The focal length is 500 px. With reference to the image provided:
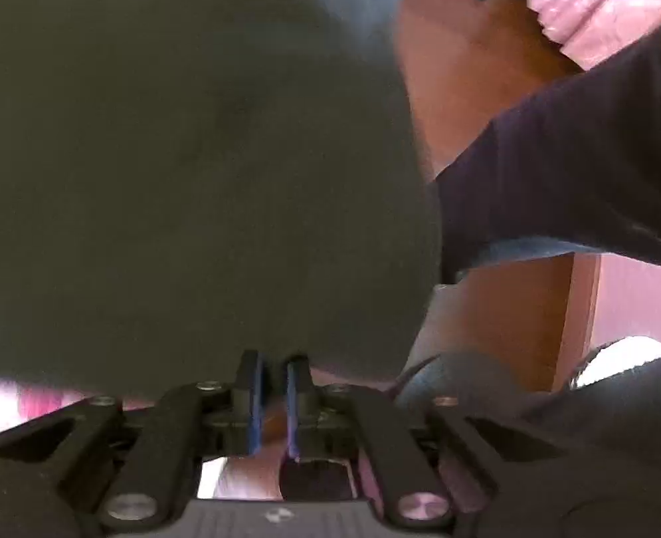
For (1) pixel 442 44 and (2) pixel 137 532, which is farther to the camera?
(1) pixel 442 44

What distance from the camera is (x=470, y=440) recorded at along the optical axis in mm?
81

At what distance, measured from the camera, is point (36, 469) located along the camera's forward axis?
0.063 metres

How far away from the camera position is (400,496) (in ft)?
0.217

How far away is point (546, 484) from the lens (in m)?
0.066

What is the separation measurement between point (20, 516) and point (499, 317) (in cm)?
98.0

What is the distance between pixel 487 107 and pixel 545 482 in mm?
1039

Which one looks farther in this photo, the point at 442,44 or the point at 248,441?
the point at 442,44

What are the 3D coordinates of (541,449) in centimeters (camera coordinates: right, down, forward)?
(3.9, 3.2, 8.0)

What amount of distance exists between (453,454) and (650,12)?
1.196 metres

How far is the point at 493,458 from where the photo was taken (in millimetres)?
74

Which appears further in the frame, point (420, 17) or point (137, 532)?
point (420, 17)

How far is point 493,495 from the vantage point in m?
0.066

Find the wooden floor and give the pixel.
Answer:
(473,40)

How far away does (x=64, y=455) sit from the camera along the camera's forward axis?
0.069m

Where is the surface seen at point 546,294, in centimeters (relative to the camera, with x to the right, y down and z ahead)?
(46.3, 5.6, 99.5)

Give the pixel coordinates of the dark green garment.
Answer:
(87,100)

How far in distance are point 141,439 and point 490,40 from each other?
3.865 feet

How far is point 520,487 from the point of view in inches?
2.58
